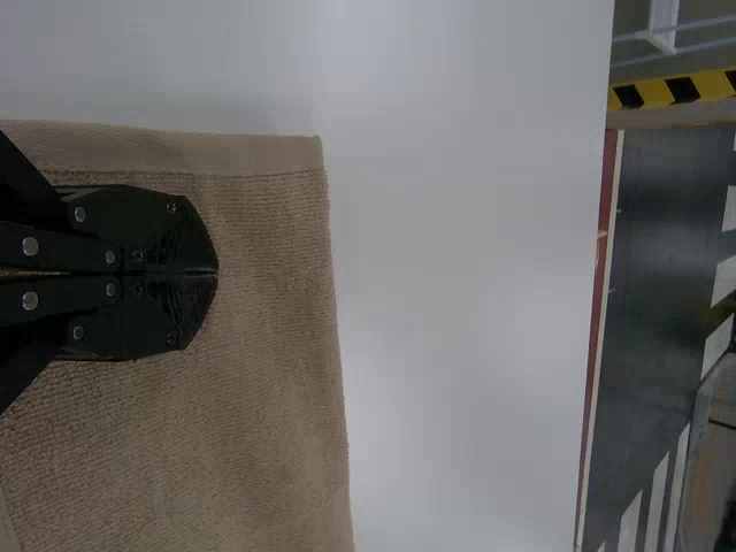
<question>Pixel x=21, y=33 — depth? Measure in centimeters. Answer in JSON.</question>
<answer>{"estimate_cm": 15.4}</answer>
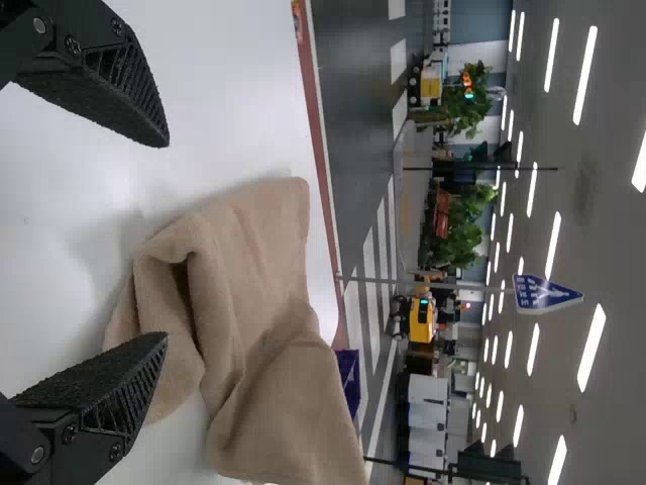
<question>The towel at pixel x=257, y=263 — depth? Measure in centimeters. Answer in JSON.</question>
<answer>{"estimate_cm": 41.3}</answer>
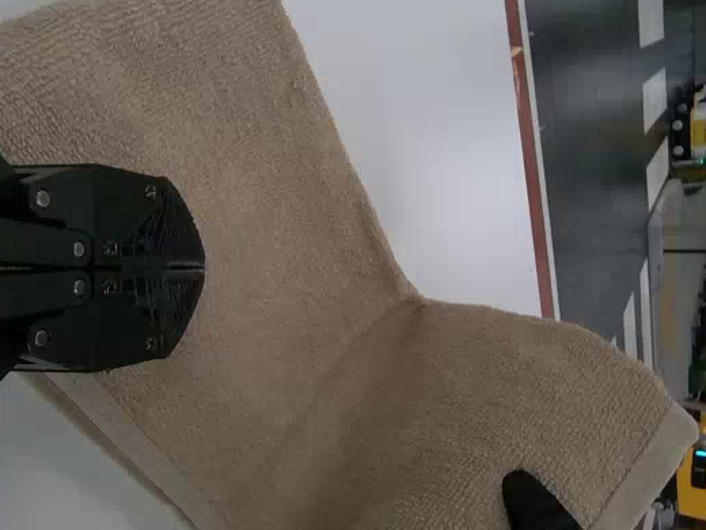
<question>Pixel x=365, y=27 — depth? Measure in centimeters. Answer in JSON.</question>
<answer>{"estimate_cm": 34.8}</answer>
